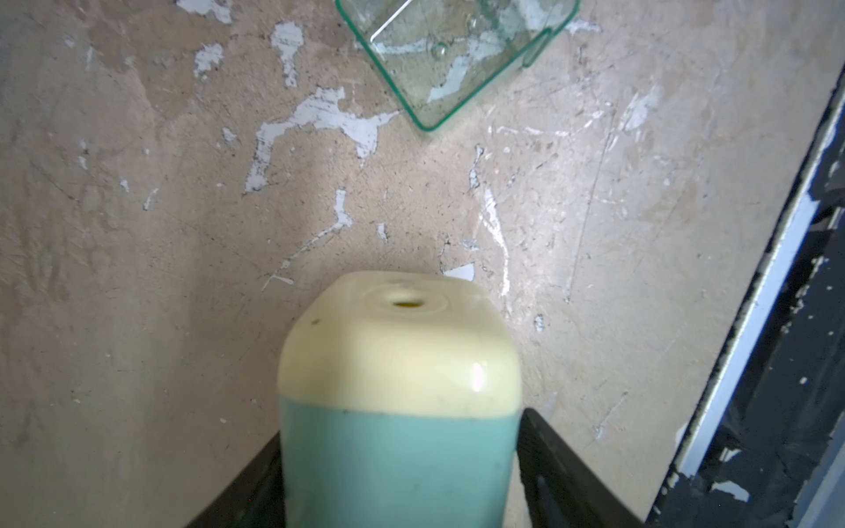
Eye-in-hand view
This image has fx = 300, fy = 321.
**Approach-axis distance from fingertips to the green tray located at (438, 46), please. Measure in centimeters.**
Around 8 centimeters forward.

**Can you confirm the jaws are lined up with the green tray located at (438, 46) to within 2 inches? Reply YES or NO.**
NO

